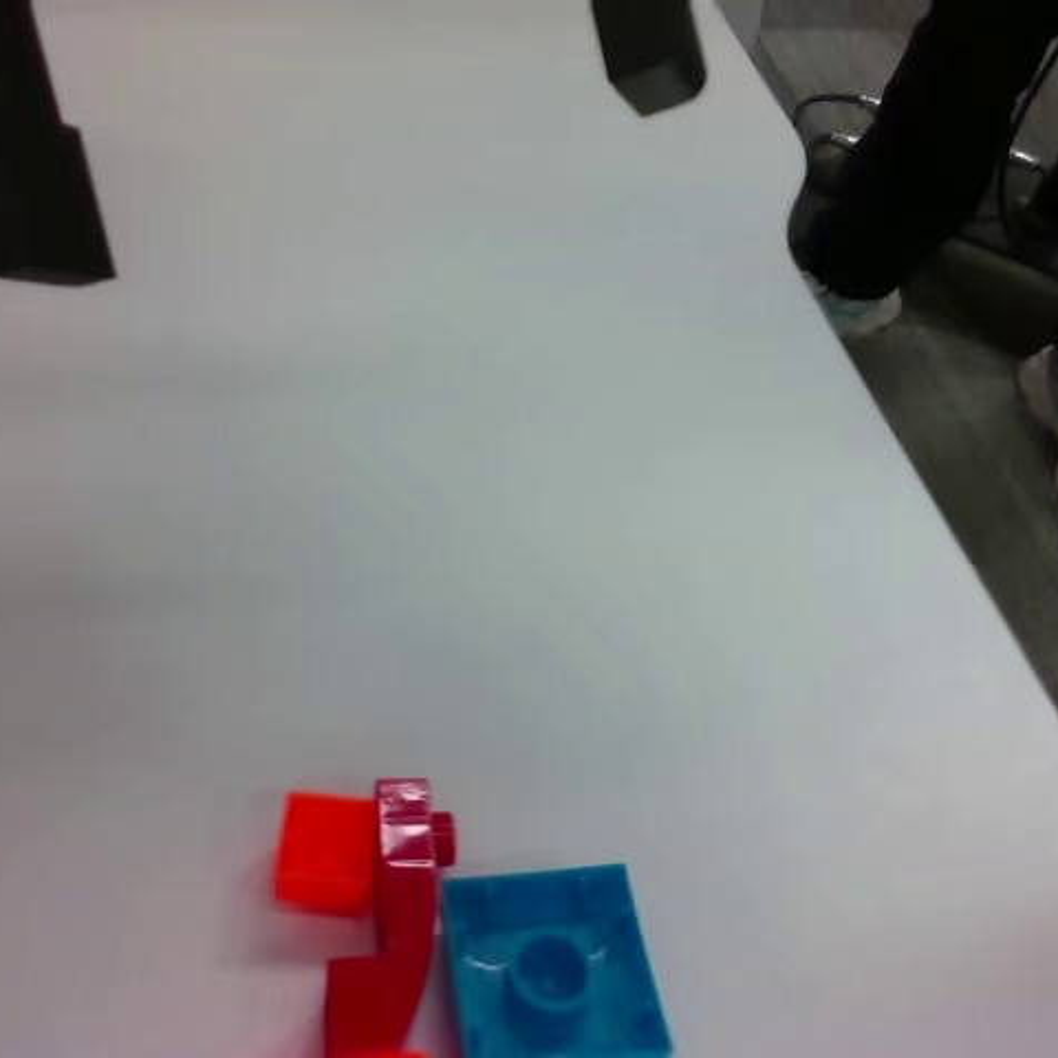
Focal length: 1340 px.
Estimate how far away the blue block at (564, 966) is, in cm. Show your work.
True size ≈ 3.1 cm
Edge pixels: (453, 976), (646, 960)
Size in the image = √((646 - 453)² + (976 - 960)²) = 194 px
Distance from the camera = focal length × true size / size in the image = 1340 × 3.1 / 194 = 21.4 cm
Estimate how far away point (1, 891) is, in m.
0.223
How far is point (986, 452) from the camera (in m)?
1.403
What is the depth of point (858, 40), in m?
1.884
